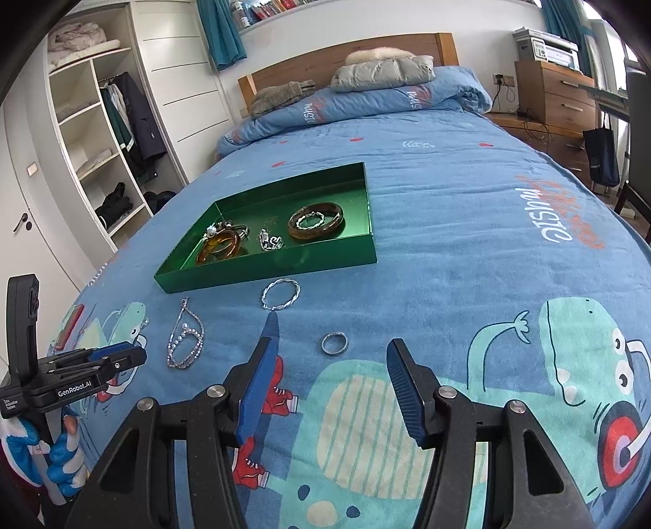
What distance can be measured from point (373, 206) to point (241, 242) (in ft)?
0.636

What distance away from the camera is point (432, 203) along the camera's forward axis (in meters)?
0.306

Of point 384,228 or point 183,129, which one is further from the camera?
point 183,129

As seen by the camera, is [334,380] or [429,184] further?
[429,184]

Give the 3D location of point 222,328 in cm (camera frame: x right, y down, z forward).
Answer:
(-10.9, 5.1, 23.2)

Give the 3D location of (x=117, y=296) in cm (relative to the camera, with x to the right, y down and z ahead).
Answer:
(-44.4, 3.8, 37.8)

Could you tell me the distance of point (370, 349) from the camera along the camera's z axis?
0.178 metres

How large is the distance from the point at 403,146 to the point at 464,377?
0.572 m

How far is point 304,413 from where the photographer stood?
157 mm

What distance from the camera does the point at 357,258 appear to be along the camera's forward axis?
0.790 feet

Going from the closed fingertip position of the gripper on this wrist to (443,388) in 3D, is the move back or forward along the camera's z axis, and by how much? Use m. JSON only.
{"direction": "back", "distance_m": 0.054}

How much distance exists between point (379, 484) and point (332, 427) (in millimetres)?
51

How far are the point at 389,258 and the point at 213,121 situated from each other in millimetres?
1983

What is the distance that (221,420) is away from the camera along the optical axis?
0.215ft

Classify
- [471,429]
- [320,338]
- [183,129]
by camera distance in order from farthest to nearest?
[183,129], [320,338], [471,429]

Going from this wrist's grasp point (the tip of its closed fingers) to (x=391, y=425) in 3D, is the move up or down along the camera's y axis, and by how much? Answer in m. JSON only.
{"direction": "down", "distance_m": 0.057}

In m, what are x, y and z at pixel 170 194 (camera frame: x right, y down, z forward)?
(-1.126, -0.582, 1.419)

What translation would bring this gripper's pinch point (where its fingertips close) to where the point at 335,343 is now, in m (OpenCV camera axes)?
(0.002, 0.015, 0.061)

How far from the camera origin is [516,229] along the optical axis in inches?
8.87

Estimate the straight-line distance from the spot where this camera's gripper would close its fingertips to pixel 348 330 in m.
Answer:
0.068

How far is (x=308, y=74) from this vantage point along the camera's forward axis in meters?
1.307

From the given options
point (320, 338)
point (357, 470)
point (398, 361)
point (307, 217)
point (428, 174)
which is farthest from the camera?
point (428, 174)

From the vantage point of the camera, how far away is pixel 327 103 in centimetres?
106.6

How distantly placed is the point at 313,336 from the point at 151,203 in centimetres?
165.4

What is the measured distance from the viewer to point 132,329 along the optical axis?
11.02 inches

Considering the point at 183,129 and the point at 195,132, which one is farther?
the point at 195,132

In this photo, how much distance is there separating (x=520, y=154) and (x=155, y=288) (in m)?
0.782
